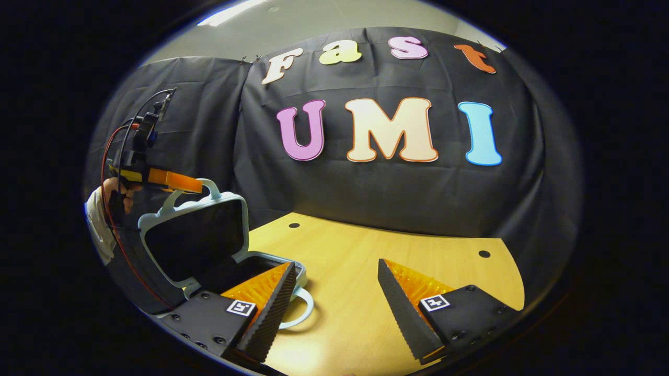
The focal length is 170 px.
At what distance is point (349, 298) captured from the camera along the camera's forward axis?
0.369 m

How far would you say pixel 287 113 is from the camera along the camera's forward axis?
0.784m

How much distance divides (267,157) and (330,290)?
2.771ft

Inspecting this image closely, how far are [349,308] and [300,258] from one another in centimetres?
28.3

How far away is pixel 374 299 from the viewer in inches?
14.10

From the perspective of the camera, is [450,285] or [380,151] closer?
[450,285]

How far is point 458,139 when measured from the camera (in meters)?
0.544

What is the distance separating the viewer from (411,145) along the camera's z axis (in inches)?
24.85

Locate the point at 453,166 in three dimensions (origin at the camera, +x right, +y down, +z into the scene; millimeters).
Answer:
(502, -126, 578)

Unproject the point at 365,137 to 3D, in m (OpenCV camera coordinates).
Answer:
(0.133, -0.273, 0.687)

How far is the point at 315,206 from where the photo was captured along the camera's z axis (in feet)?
2.895

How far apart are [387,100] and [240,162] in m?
0.979

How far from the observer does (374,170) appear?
0.714m

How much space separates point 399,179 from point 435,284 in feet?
2.111

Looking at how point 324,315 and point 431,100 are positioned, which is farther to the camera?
point 431,100

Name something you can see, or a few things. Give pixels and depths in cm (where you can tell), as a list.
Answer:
- pale-blue hard-shell suitcase (193,237)
- table (366,261): 53.2 cm

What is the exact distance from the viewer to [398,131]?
0.635 m

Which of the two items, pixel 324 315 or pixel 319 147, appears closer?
pixel 324 315
